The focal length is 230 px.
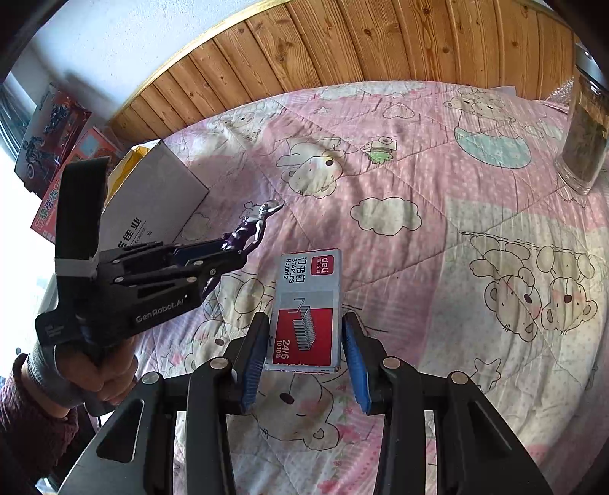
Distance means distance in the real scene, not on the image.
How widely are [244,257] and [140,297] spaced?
9.9 cm

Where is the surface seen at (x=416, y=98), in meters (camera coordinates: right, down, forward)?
(0.177, -0.250, 0.274)

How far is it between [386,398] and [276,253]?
0.18 metres

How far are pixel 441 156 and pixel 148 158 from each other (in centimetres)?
36.1

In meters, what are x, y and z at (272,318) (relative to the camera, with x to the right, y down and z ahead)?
(-0.017, 0.032, 0.121)

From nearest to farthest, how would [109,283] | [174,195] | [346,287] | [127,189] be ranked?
[109,283] → [346,287] → [127,189] → [174,195]

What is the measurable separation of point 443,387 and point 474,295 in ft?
0.38

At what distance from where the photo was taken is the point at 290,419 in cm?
15.3

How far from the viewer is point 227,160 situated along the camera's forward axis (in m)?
0.36

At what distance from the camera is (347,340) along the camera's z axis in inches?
4.05

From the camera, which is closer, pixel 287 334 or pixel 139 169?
pixel 287 334

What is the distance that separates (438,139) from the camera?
224mm

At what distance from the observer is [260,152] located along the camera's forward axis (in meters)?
0.33

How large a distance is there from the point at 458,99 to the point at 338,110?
203 millimetres

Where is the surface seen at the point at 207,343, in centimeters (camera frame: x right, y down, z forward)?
(-9.9, 8.7, 21.3)

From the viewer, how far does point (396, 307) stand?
167 millimetres

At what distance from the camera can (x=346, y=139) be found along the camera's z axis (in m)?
0.28

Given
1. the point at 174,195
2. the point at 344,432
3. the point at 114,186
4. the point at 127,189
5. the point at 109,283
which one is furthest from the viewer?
the point at 114,186

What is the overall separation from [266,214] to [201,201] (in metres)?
0.19

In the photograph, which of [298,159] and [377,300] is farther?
[298,159]

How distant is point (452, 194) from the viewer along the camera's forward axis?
18.9cm

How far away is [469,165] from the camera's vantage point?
0.637 ft
